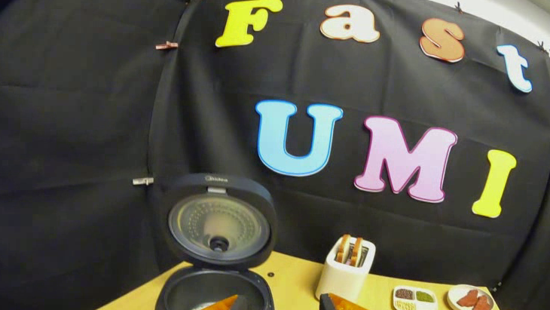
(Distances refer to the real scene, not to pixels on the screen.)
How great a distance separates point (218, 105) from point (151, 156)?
0.412 meters

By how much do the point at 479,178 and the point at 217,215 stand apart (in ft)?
2.989

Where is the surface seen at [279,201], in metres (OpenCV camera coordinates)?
(0.015, 0.211, 0.964)

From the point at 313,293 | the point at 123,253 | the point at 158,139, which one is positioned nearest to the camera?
the point at 313,293

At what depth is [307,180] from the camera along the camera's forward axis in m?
0.925

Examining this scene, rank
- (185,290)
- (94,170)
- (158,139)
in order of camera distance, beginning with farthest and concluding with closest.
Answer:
(158,139), (94,170), (185,290)

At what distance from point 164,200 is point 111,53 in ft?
2.803

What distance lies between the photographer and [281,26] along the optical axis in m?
0.951

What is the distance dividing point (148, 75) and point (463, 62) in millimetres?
1350

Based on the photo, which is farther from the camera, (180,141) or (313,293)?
(180,141)

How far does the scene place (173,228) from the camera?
0.436 m

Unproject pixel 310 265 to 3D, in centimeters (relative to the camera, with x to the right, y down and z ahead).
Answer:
(12.6, 45.7, 81.0)

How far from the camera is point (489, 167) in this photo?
658mm

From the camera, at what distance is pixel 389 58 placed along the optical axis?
0.796 metres

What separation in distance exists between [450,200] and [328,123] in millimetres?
576

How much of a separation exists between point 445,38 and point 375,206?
853mm

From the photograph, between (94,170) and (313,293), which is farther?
(94,170)

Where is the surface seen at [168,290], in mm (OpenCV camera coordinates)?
(-213, 283, 367)

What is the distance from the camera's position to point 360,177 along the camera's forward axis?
2.804 feet

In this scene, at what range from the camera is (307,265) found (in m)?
0.802

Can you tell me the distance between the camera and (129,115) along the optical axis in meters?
0.924

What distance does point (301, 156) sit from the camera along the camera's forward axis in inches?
36.65

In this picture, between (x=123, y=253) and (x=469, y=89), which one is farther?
(x=123, y=253)
